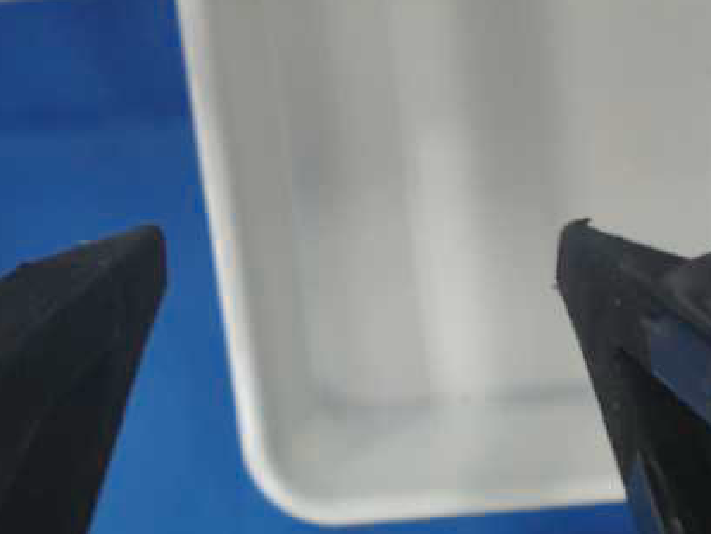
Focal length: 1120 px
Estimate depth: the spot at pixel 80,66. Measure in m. 0.402 m
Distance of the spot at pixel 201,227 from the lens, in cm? 41.5 cm
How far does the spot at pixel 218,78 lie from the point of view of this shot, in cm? 36.5 cm
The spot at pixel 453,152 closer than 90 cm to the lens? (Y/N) Y
